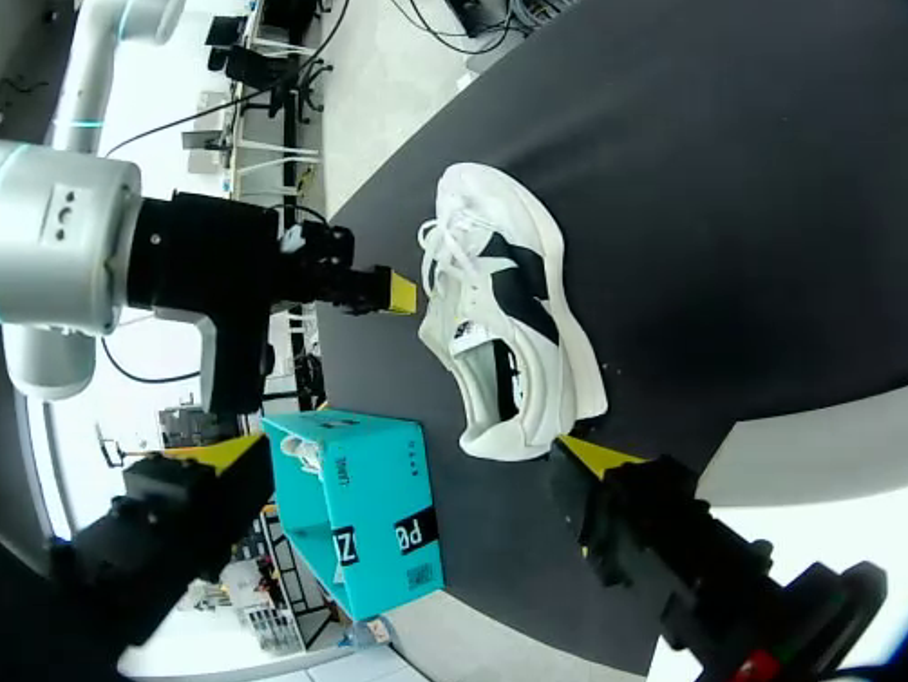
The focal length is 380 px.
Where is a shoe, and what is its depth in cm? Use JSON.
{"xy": [498, 326], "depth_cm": 27.3}
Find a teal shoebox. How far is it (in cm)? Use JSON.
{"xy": [357, 516], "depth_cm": 44.1}
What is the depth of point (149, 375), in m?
2.567
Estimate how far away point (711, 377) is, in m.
0.207
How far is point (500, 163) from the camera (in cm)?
38.3
